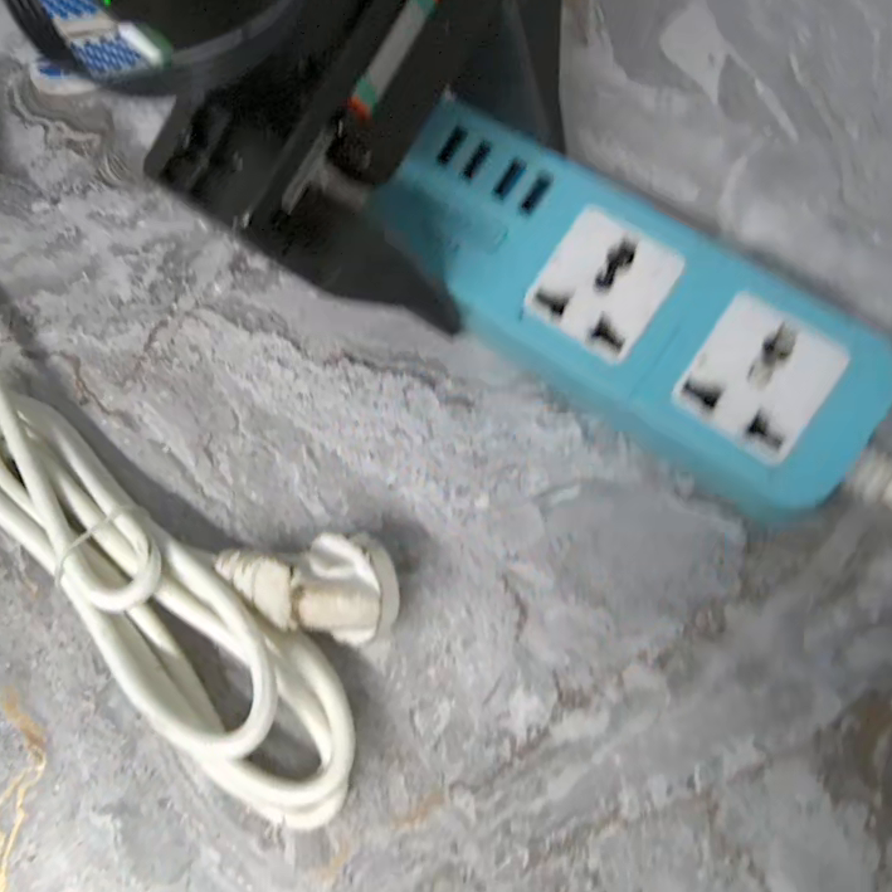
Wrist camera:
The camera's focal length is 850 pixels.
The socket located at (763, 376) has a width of 0.035 metres.
